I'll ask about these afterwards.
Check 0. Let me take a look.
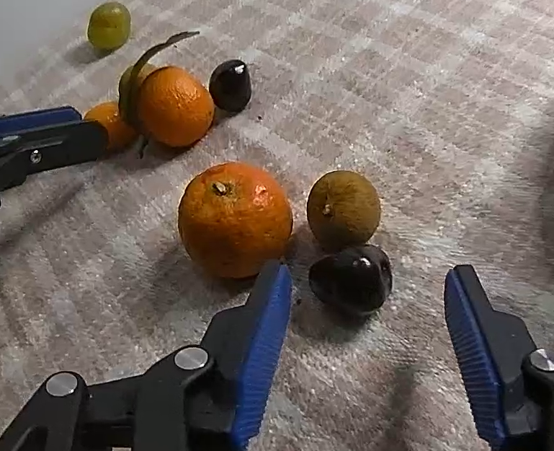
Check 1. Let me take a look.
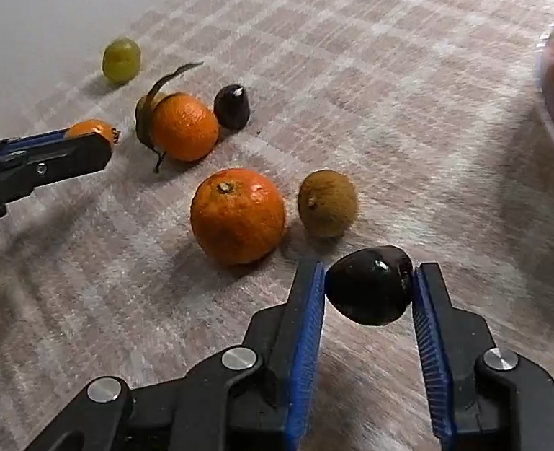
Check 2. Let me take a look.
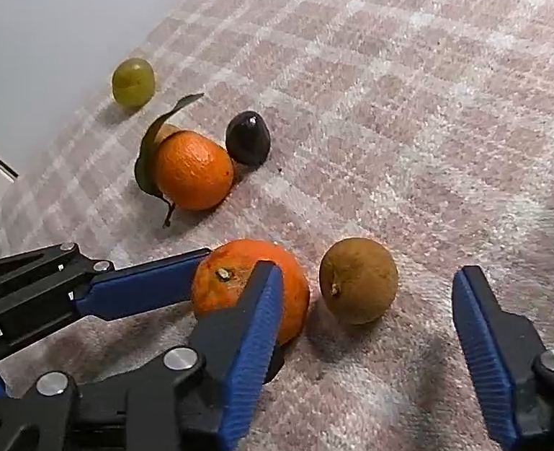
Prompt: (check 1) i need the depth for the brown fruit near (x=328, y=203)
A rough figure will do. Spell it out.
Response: Seven inches

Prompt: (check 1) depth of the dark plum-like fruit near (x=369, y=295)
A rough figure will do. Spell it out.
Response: Five inches

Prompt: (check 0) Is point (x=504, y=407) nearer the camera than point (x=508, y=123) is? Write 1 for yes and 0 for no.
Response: 1

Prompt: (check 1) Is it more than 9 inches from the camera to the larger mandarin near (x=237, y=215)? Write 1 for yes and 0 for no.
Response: 0

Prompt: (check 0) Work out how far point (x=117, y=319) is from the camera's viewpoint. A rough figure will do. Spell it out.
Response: Six inches

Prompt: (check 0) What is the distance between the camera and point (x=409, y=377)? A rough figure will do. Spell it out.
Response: Five inches

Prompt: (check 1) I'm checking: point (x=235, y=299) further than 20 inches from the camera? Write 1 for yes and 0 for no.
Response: 0

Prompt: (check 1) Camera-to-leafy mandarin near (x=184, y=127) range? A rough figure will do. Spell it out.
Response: Nine inches

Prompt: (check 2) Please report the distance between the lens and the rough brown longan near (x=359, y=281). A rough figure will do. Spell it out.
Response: Five inches

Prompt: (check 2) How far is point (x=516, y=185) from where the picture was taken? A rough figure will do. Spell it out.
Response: Six inches

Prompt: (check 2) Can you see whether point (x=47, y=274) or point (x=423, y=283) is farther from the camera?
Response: Point (x=47, y=274)

